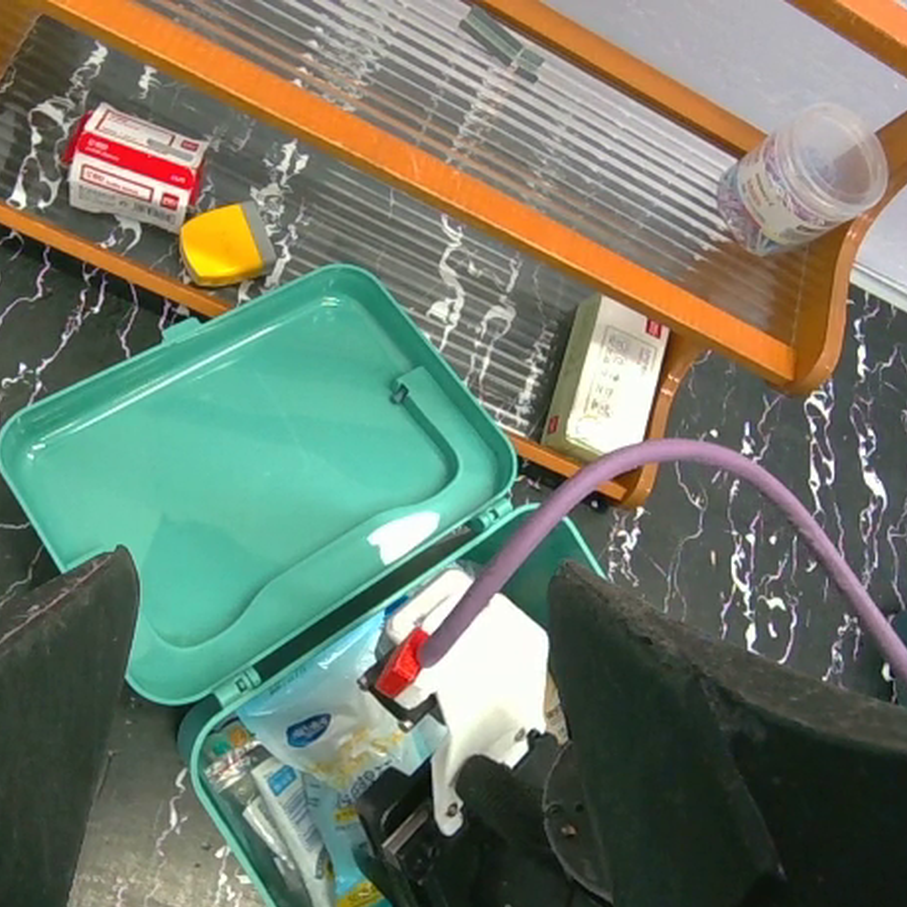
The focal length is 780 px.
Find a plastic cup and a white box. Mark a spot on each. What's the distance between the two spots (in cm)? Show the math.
Plastic cup: pixel (805, 174), depth ≈ 37.2 cm
White box: pixel (608, 375), depth ≈ 50.8 cm
Gap across the image ≈ 9.5 cm
Depth gap = 50.8 - 37.2 = 13.6 cm
Distance = √(gap across the image² + depth gap²) = √(9.5² + 13.6²) = 16.6 cm
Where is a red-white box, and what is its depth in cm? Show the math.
Location: (135, 162)
Edges: (69, 147), (196, 196)
Apparent span = √((196 - 69)² + (196 - 147)²) = 136 px
True span ≈ 7.6 cm
Distance from the camera = focal length × true span / apparent span = 780 × 7.6 / 136 = 43.6 cm
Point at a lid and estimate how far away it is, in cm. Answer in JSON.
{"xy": [263, 454], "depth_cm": 39.1}
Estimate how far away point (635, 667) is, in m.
0.102
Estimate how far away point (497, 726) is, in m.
0.268
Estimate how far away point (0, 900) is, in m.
0.093
